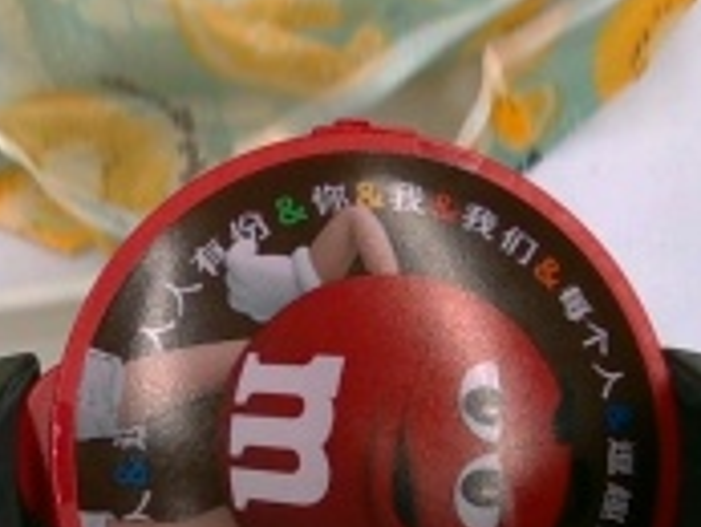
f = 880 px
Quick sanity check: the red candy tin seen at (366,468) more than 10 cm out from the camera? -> No
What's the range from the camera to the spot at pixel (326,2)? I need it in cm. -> About 19.4 cm
